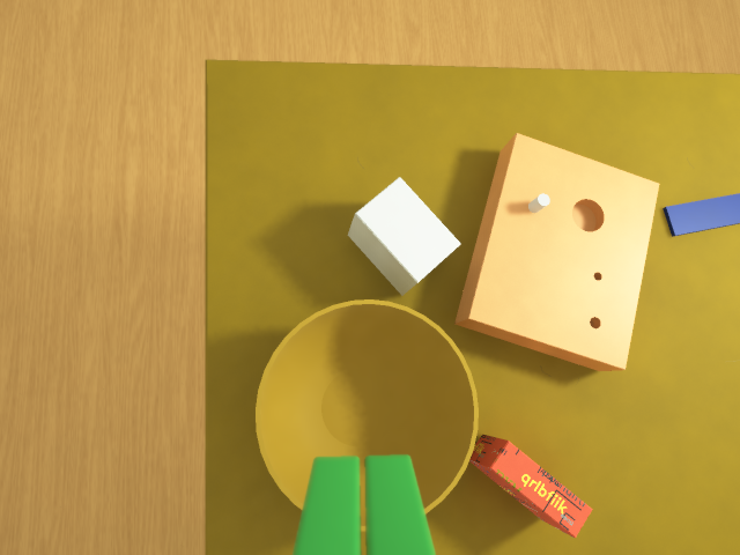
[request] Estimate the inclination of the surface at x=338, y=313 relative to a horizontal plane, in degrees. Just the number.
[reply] 78
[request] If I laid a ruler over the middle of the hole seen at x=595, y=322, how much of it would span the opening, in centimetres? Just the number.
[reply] 1
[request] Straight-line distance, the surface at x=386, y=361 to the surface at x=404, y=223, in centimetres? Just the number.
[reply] 11
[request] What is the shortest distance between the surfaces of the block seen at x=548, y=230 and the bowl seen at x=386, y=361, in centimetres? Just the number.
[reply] 3
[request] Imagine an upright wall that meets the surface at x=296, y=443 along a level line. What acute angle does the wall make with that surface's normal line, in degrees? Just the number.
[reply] 50
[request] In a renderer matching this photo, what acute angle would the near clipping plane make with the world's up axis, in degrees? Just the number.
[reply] 76
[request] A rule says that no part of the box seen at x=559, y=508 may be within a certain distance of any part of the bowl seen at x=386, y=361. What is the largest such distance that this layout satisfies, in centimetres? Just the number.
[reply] 2
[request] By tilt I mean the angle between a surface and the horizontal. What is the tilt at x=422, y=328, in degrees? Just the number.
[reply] 78
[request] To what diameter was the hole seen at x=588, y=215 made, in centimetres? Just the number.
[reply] 3
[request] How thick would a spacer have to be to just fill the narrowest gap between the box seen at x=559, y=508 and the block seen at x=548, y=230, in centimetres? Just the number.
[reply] 7
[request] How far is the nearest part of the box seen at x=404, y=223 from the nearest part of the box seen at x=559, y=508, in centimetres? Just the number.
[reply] 12
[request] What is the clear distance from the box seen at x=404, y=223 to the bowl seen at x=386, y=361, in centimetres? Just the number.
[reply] 2
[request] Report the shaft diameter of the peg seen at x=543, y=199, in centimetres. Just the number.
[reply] 1
